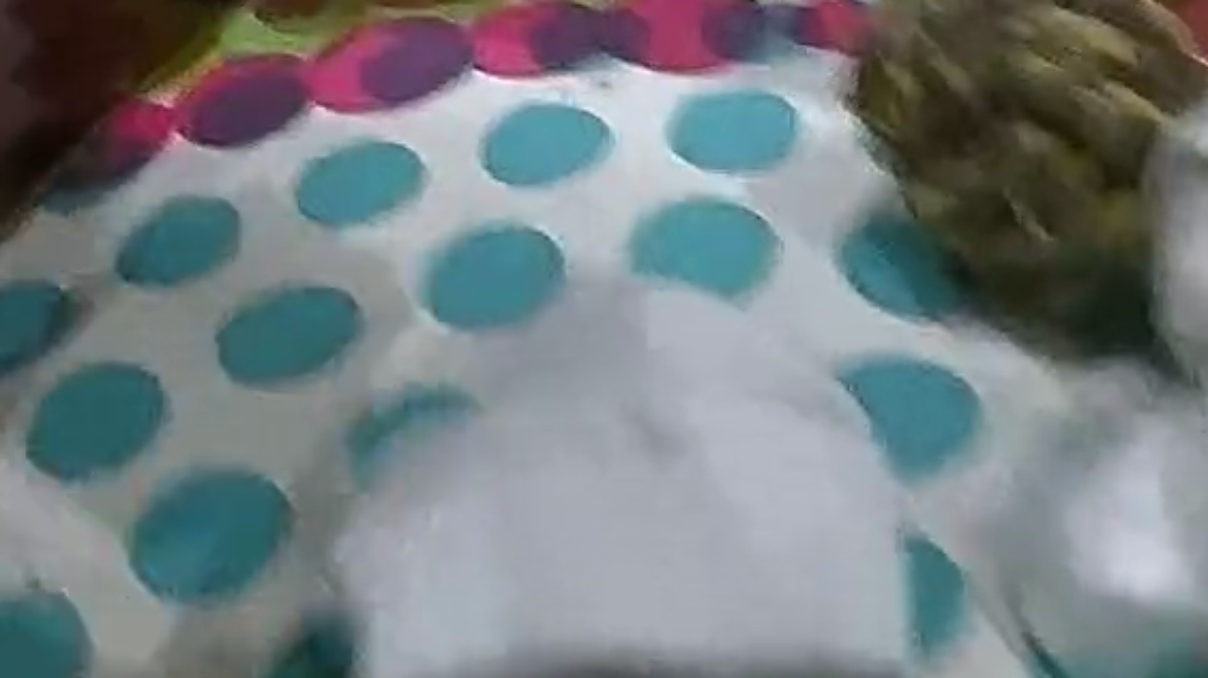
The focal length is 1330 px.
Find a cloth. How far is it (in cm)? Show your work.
Location: (657, 526)
Endpoints: (336, 564), (892, 480)
Apparent size = √((892 - 336)² + (564 - 480)²) = 562 px
True size ≈ 6.0 cm
Distance = focal length · true size / apparent size = 1330 · 6.0 / 562 = 14.2 cm
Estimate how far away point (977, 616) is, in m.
0.17
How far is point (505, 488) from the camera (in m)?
0.13
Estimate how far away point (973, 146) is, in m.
0.18
